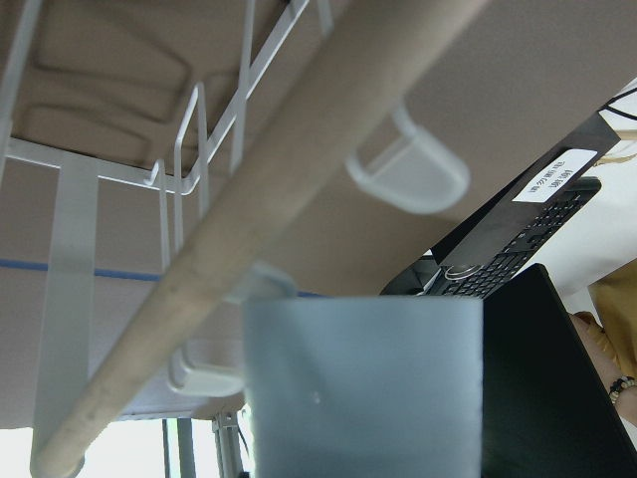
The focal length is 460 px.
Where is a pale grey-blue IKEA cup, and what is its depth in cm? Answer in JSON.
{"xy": [363, 385], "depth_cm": 9.6}
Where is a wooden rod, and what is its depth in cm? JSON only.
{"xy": [383, 44], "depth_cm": 6.0}
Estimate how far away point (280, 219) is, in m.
0.078
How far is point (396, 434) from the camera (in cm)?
10.1
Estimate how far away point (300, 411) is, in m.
0.104
